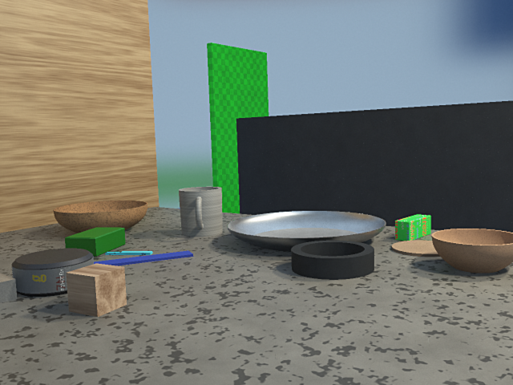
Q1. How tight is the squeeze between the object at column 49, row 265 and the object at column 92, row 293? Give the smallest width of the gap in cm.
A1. 4.4

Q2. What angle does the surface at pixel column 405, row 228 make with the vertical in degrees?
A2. 0

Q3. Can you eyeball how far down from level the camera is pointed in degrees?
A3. 6

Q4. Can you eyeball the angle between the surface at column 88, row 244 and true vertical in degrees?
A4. 0

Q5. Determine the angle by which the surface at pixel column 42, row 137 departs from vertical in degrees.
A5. 0

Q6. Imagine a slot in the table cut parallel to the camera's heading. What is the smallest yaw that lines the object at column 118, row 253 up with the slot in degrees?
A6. 82

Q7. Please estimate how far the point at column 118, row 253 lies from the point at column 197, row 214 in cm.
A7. 13.8

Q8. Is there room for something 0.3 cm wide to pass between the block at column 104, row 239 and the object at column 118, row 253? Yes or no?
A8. yes

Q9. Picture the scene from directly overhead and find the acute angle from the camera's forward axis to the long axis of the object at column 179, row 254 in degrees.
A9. 68

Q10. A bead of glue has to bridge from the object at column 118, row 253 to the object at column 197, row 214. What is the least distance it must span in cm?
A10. 10.2

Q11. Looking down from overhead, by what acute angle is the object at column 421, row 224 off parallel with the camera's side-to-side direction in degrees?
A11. 46

